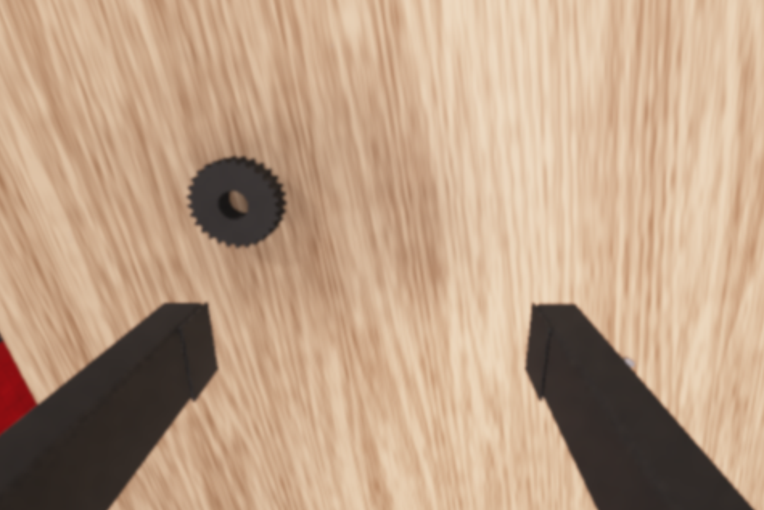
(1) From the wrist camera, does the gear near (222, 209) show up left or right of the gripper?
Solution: Relative to the end effector, the gear near (222, 209) falls on the left.
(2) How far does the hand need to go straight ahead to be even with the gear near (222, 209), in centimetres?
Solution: For the fingertips to be even with the gear near (222, 209), the arm must advance 7.3 cm.
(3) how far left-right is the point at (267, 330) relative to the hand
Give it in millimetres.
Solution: The sideways correction needed to align the end effector with the point at (267, 330) is 65 mm left.
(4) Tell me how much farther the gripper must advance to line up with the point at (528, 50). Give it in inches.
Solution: The gripper's remaining advance to be level with the point at (528, 50) is 3.2 in.
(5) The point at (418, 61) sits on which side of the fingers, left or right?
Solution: Aligning the TCP with the point at (418, 61) requires a shift to the right.
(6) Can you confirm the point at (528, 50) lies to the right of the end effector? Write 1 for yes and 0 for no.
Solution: 1
